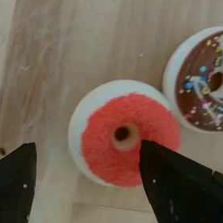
Between the tiny red donut at (124,134) and the spot at pixel (187,172), what's closest to the camera? -> The spot at pixel (187,172)
Find the distance between the tiny brown donut at (218,79) and the camera. Answer in centimetres. -> 13.4 centimeters
Looking at this photo, is the spot at pixel (54,69) farther from the camera than the spot at pixel (202,141)? -> No
how far away is the spot at pixel (195,118) from the camera in this shot
Answer in centimetres. -> 12.7 centimeters
If I'm looking through this camera, how far away is the spot at pixel (109,54), in centimetres? -> 12.5 centimeters
From where this photo was taken, how far away is the spot at pixel (73,103), in centimetres? -> 12.6 centimeters
Is the spot at pixel (151,115) out past 20 centimeters from the camera? -> No
